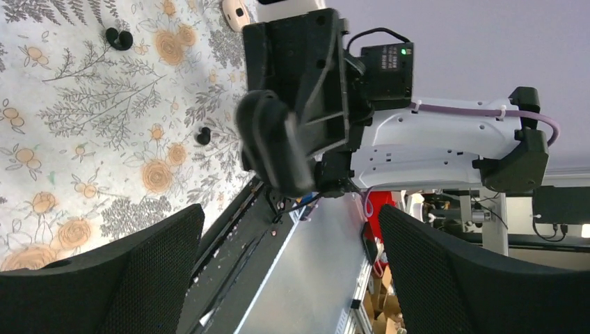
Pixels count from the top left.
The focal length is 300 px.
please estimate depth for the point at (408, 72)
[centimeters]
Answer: 29.0 cm
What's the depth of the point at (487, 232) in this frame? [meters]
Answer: 0.962 m
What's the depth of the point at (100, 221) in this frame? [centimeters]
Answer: 30.7 cm
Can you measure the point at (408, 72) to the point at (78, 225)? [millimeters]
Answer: 355 mm
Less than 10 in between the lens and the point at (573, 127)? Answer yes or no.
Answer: no
